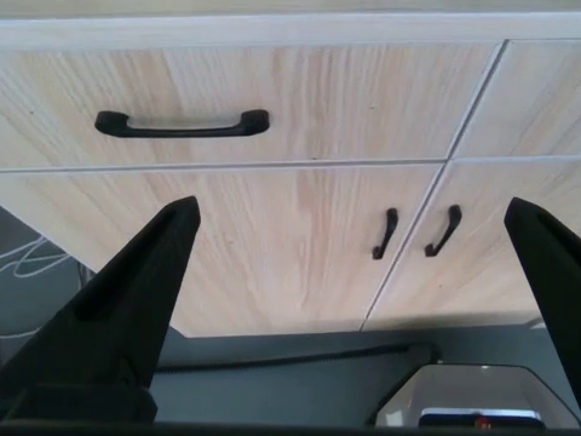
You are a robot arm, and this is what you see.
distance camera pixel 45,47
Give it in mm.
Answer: around 262 millimeters
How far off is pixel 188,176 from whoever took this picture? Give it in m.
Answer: around 0.388 meters
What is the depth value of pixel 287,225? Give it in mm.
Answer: around 478 millimeters
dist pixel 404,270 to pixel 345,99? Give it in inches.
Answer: around 15.2 inches
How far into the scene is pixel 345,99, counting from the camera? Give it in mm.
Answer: around 297 millimeters
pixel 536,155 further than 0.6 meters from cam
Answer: no
